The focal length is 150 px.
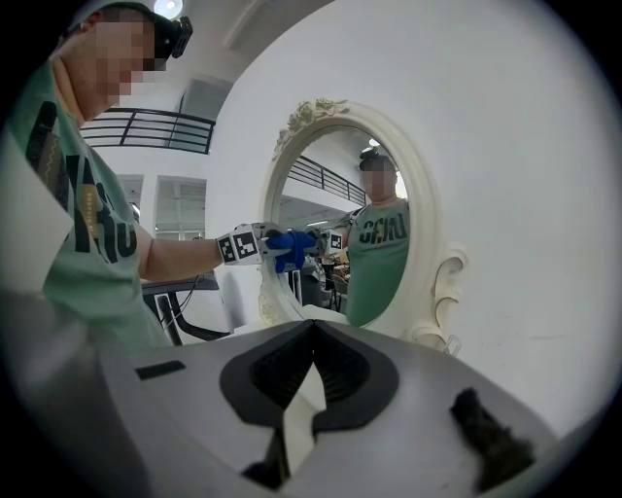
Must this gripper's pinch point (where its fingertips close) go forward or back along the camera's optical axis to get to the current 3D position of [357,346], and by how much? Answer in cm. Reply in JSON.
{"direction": "back", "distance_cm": 4.1}

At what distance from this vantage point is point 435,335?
17.7 cm

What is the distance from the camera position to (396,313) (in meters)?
0.222

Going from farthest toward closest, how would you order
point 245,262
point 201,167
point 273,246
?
point 201,167, point 273,246, point 245,262

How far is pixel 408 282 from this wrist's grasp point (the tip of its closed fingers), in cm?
18.6

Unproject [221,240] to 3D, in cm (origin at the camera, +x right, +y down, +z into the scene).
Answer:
(-20.5, -1.6, 29.1)

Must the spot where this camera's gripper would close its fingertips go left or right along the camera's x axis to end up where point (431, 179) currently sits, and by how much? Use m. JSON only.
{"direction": "right", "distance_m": 0.183}

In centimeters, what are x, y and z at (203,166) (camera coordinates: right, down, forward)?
(-184.5, -135.2, 191.5)

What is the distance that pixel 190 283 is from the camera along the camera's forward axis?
639 millimetres

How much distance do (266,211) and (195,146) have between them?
9.529 ft

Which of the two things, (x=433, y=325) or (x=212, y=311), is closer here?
(x=433, y=325)

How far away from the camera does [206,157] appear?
192.4cm

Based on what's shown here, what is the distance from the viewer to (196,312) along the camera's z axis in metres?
0.615

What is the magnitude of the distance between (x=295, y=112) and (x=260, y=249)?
1.320 ft

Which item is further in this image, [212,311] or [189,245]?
[212,311]

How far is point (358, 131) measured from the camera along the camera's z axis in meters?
0.279

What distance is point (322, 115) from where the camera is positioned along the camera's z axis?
0.296 m

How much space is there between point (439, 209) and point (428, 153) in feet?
0.307

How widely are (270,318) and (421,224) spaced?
0.570 meters

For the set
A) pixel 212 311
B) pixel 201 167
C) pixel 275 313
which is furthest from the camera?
pixel 201 167

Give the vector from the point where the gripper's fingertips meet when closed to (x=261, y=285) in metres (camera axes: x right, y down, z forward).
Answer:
(-0.203, 0.098, 0.453)

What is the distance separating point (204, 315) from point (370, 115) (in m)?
1.046

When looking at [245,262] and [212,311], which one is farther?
[212,311]

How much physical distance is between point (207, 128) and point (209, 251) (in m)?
3.322

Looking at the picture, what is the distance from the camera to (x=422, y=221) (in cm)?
18.9

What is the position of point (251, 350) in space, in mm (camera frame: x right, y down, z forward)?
(-31, 50, 59)

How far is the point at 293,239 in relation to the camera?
42.2cm
